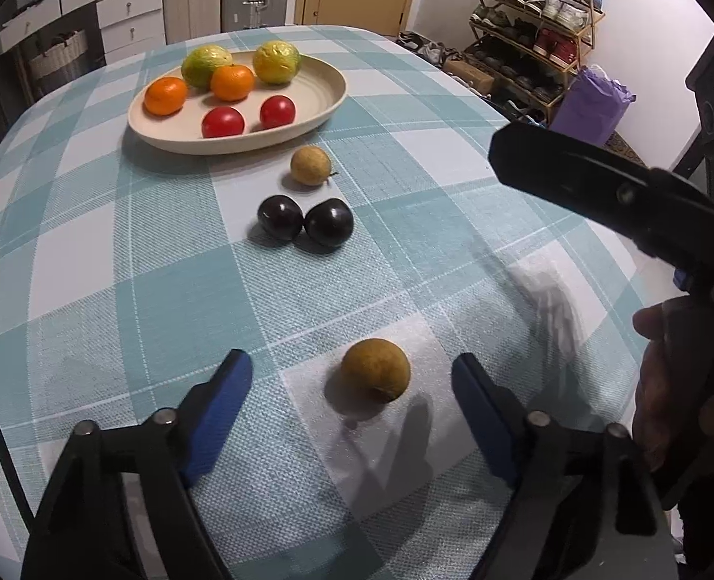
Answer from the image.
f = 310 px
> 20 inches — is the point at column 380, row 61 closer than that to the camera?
Yes
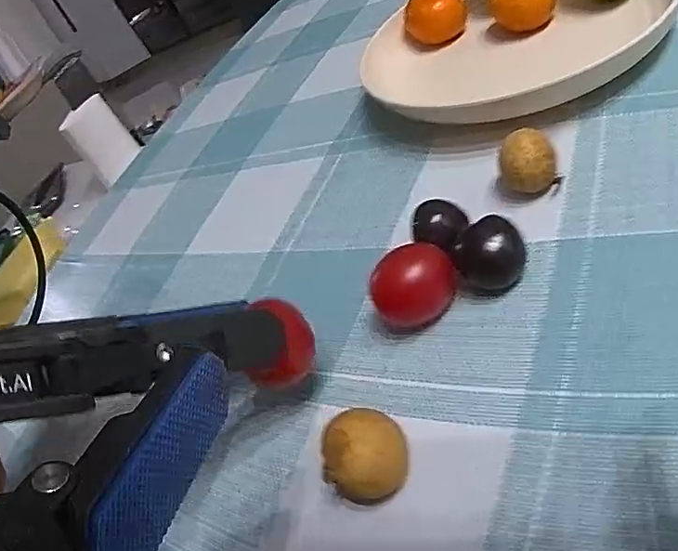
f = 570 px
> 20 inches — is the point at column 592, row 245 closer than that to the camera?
Yes
